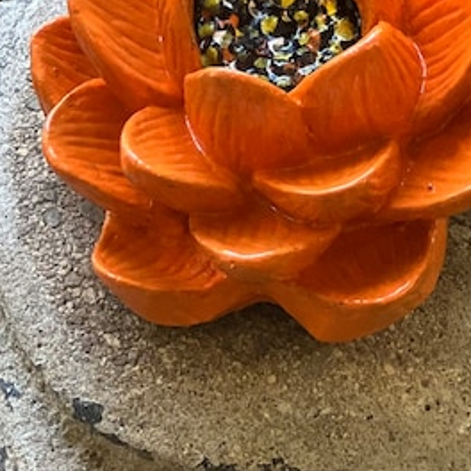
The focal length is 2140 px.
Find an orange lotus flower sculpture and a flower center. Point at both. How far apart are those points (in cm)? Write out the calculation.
Orange lotus flower sculpture: at (289, 72), depth ~ 58.8 cm
Flower center: at (273, 15), depth ~ 59.9 cm
Offset across the image ~ 1.6 cm
Depth offset = 59.9 - 58.8 = 1.1 cm
Straight-line distance = sqrt(offset across the image**2 + depth offset**2) = sqrt(1.6**2 + 1.1**2) = 1.9 cm
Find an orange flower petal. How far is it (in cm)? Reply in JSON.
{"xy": [366, 280], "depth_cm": 57.7}
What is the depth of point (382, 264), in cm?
58.0
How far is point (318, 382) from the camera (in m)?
0.62
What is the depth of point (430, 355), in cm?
61.9
